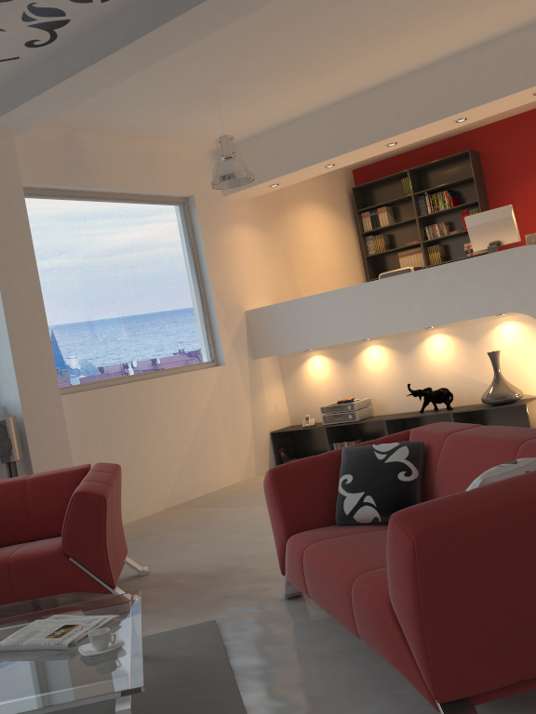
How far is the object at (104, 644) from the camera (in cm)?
290.7
